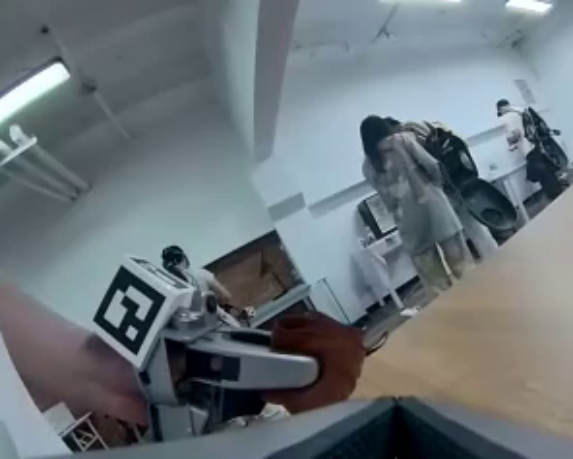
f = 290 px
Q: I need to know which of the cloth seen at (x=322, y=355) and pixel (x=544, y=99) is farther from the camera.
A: The farther one is pixel (x=544, y=99).
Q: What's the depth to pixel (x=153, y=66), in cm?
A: 256.7 centimetres, roughly.
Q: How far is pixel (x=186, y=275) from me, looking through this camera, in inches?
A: It's about 71.2 inches away.
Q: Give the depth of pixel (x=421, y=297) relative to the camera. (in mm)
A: 2602 millimetres or so.
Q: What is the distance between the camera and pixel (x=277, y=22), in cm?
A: Maybe 128.9 centimetres.
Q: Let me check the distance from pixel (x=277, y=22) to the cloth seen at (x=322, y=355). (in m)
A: They're about 1.513 metres apart.
